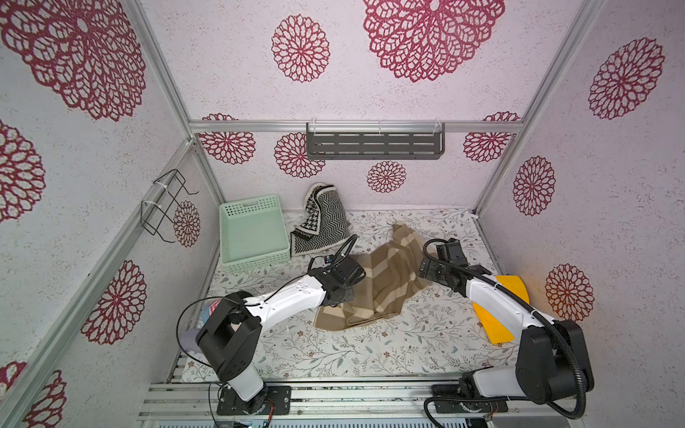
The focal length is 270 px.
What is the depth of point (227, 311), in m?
0.459
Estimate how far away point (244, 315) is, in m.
0.479
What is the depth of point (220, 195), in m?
1.178
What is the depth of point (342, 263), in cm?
69.4
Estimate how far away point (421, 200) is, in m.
1.262
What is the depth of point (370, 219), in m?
1.216
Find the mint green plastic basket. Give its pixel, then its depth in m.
(258, 220), 1.231 m
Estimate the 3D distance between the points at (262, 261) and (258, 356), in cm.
33.8
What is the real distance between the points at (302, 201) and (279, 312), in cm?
75.4
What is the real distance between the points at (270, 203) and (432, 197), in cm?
75.7
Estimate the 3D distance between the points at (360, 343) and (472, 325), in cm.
38.8
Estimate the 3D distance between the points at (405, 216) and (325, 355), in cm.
70.3
